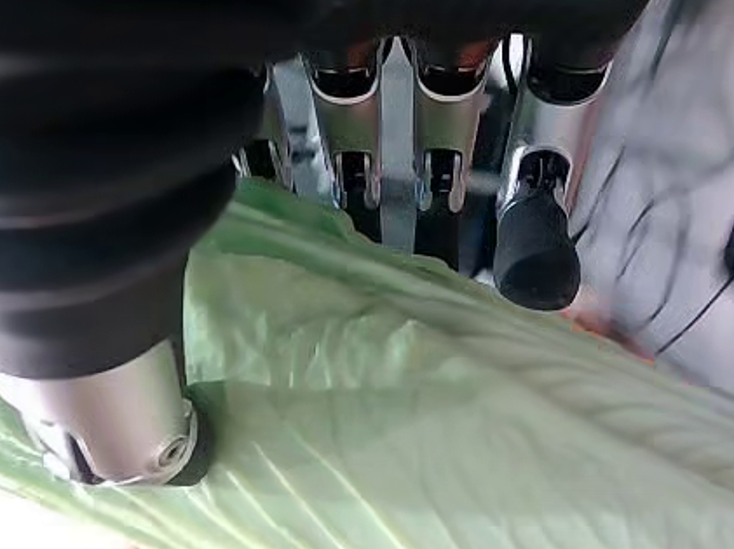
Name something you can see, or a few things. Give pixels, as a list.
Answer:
- cabbage leaf (534,523)

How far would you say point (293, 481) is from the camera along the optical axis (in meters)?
0.109

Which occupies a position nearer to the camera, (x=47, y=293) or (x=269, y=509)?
(x=47, y=293)

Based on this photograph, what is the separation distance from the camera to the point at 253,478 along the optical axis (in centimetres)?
11.0

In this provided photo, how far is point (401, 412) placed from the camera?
10.8 centimetres

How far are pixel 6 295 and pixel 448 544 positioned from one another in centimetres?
8.9

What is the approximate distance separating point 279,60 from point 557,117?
0.073m

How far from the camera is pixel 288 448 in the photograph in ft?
0.361

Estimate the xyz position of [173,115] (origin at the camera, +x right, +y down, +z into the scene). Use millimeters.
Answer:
(-19, -15, 58)

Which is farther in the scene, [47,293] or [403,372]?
[403,372]

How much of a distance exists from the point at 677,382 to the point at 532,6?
0.098 m

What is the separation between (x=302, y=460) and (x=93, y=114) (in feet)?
0.255

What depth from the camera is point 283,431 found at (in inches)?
4.36

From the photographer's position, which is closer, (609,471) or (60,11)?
(60,11)

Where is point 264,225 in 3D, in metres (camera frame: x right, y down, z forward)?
(-0.023, -0.010, 0.129)

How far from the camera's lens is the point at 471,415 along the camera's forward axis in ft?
0.355

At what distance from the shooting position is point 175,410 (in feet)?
0.292

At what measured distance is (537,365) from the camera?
0.115m
